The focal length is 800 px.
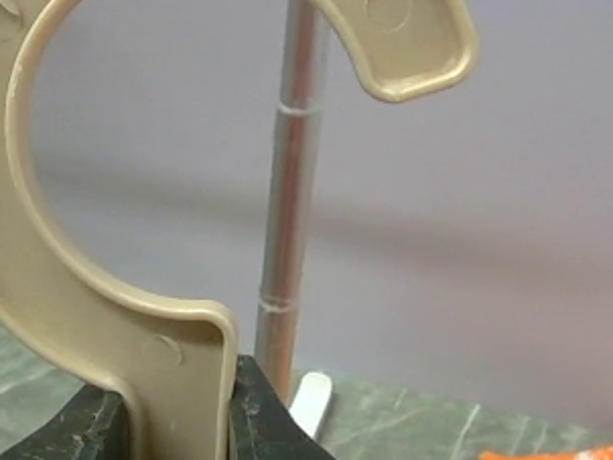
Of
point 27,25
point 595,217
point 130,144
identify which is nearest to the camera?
point 27,25

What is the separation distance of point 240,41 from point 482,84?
0.189 m

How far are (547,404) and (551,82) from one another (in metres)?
0.316

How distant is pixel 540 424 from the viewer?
0.762 m

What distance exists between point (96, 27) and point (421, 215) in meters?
0.315

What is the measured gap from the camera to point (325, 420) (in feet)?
2.388

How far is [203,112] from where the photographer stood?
68.3cm

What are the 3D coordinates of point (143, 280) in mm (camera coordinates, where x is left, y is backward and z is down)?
(165, -791, 51)

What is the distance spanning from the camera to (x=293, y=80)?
376mm

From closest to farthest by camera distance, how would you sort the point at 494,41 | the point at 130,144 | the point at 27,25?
the point at 27,25 < the point at 494,41 < the point at 130,144

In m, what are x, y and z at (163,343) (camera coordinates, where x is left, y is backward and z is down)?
(0.021, -0.116, 0.017)

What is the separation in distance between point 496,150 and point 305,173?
288mm

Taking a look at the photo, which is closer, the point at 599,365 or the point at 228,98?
the point at 228,98

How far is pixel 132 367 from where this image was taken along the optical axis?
0.381 ft

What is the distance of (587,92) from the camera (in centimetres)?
61.3

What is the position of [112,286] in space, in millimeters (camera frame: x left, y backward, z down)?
(28, -114, 8)

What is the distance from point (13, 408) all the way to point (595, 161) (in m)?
0.529

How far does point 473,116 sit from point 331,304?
8.74 inches

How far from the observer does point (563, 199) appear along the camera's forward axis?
2.166 ft

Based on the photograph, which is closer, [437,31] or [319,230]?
[437,31]

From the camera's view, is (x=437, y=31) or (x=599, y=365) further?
(x=599, y=365)

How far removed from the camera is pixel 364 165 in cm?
67.6

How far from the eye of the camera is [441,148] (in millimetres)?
657
